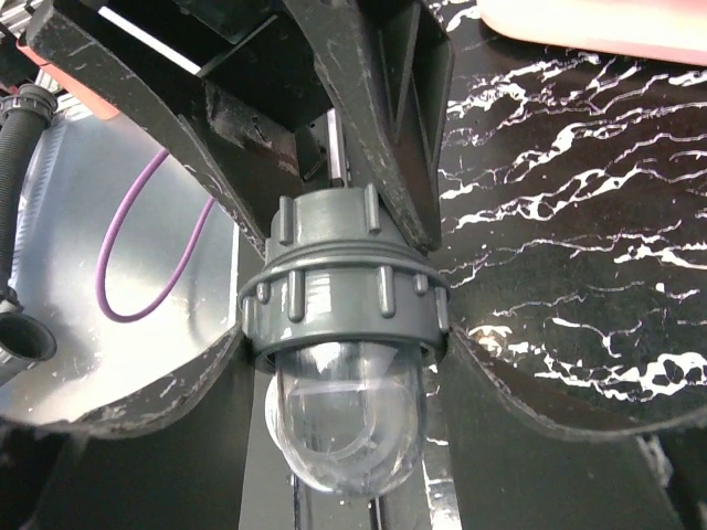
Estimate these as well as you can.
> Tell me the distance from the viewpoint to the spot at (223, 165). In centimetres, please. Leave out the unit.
15.4
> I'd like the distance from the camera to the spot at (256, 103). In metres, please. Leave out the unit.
0.176
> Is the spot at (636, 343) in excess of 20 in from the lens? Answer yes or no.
No.
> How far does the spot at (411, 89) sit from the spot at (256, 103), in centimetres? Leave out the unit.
6.5
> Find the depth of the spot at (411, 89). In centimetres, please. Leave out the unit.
15.3
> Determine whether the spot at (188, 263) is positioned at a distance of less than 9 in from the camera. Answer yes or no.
No.
